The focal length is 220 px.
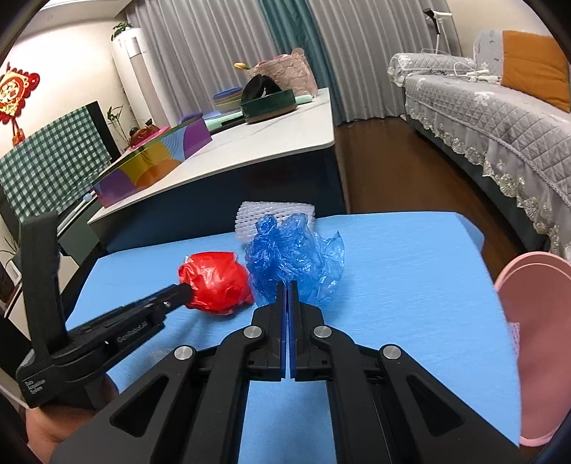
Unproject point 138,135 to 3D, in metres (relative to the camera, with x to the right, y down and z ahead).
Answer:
(-0.375, -0.248, 0.437)

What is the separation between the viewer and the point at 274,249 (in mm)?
138

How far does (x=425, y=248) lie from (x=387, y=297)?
0.071 meters

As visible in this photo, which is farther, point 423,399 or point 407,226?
point 407,226

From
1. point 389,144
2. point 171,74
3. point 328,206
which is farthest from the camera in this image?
point 171,74

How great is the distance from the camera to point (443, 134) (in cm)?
76.3

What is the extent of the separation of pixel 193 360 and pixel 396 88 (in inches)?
87.40

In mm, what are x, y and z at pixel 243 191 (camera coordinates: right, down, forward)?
(-52, -50, 270)

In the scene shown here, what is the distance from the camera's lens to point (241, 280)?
0.202m

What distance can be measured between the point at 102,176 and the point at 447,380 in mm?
604

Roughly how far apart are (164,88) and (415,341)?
2.460 m

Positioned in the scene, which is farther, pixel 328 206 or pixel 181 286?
pixel 328 206

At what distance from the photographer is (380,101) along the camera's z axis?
1.634 metres

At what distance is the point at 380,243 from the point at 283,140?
0.176 metres

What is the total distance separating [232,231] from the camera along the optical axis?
31.7 cm

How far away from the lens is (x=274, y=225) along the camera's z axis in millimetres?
146

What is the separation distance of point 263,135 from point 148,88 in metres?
1.968

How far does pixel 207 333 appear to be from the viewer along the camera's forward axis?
0.645 ft

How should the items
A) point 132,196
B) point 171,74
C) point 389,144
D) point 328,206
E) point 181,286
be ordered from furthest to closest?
point 171,74 → point 389,144 → point 132,196 → point 328,206 → point 181,286

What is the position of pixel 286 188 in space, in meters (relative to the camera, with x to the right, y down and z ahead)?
(0.002, -0.051, 0.258)

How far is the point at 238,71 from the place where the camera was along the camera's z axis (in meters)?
1.639

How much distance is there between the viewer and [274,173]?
24.7 cm

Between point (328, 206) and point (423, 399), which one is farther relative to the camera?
point (328, 206)
